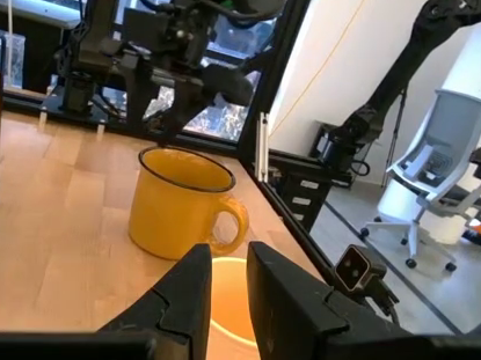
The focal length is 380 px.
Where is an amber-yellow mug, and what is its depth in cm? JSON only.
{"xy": [161, 229], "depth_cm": 40.9}
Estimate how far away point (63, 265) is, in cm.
36.9
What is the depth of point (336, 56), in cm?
291.3
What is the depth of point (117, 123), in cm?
75.5
